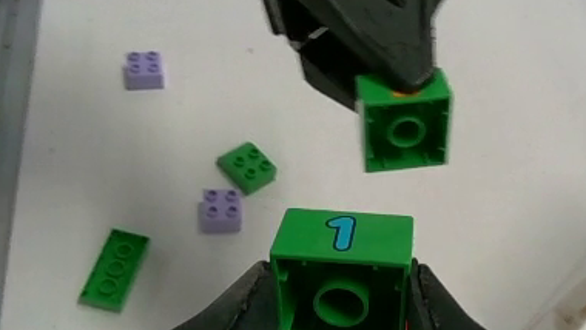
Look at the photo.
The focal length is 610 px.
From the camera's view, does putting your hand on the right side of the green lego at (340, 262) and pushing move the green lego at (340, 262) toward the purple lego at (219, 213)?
Yes
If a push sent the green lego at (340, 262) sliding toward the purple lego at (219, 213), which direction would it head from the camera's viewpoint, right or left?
Left
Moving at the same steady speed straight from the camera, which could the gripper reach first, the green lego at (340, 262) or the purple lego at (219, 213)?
The green lego
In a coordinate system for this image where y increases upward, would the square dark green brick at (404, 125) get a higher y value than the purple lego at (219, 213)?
Yes
